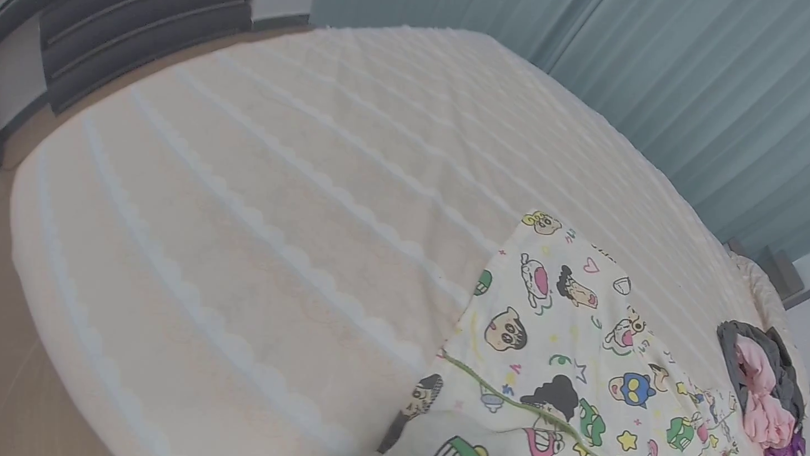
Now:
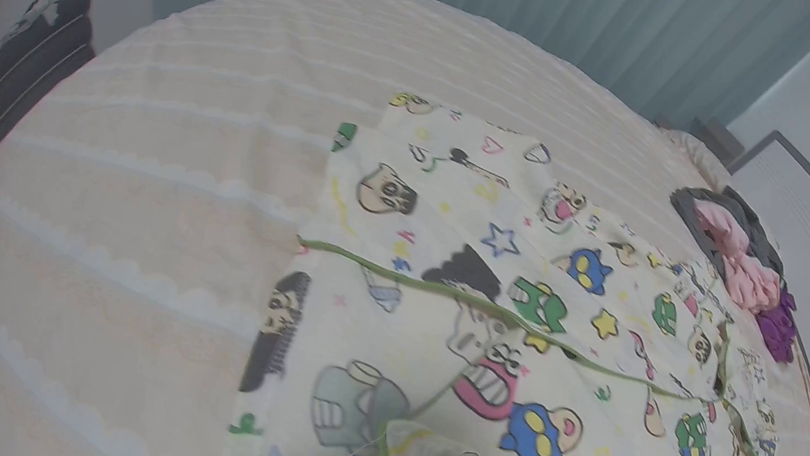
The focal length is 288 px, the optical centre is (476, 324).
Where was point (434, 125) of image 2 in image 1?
[553, 244]
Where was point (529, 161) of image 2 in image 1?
[615, 290]
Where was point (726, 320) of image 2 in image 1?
[732, 449]
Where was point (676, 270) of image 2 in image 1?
[698, 399]
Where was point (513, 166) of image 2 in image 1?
[603, 289]
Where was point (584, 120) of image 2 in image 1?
[663, 244]
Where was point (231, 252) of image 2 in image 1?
[406, 306]
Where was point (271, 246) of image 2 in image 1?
[434, 312]
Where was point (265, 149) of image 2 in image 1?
[434, 225]
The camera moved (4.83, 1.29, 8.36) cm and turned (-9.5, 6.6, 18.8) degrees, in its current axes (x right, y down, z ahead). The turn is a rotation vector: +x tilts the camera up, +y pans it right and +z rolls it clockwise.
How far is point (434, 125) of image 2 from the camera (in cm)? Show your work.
Same point in image 1: (553, 244)
Lens distortion: too large to triangulate
Depth by eye ≈ 22.3 cm
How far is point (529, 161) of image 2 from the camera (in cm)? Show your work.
Same point in image 1: (615, 290)
Lens distortion: too large to triangulate
Depth by eye ≈ 24.7 cm
